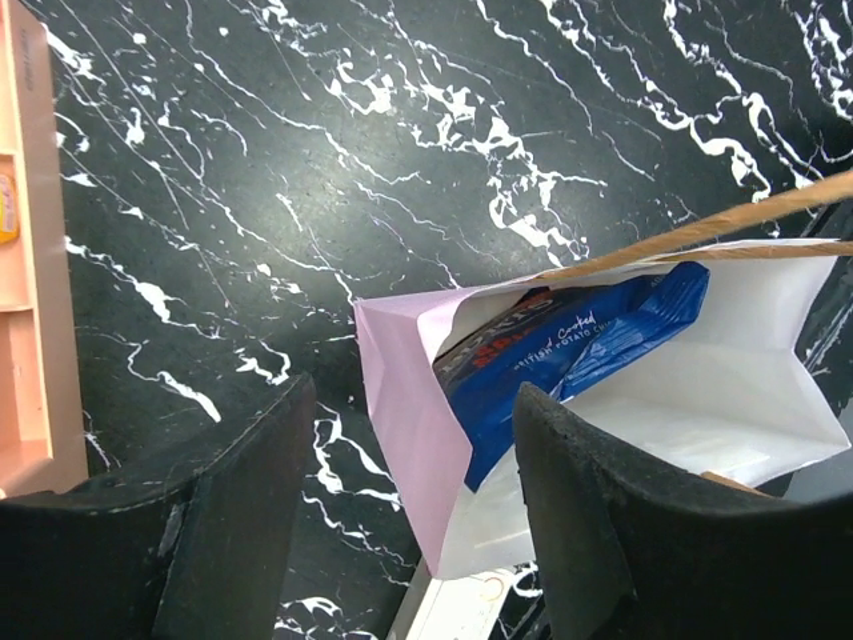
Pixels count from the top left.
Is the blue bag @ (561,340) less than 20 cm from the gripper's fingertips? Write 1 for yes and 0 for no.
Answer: 1
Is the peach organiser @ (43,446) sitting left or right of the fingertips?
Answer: Left.
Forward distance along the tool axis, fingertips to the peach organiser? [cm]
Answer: 5.1 cm.
